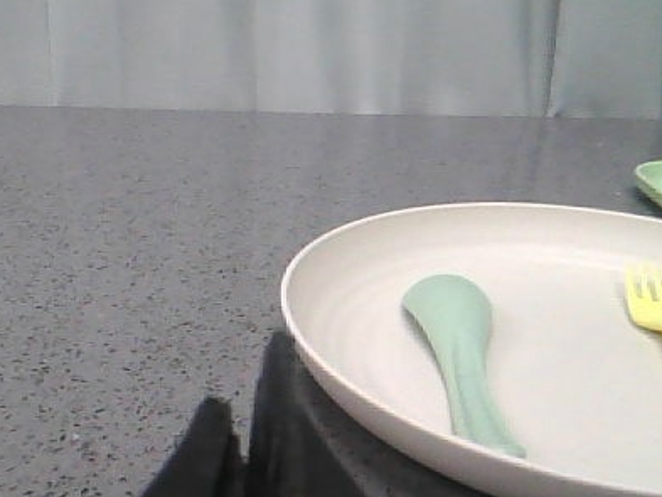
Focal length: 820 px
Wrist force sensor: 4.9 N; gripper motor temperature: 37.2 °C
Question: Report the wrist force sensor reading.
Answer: 4.9 N

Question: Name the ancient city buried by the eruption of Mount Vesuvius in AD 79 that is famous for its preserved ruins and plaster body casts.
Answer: Pompeii

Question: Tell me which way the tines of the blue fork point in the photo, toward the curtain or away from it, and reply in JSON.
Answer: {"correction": "The fork is yellow, not blue", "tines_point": "toward the curtain"}

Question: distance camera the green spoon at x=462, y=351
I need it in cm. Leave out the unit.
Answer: 30.9

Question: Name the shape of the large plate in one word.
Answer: Round

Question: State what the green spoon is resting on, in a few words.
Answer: On the cream-white plate

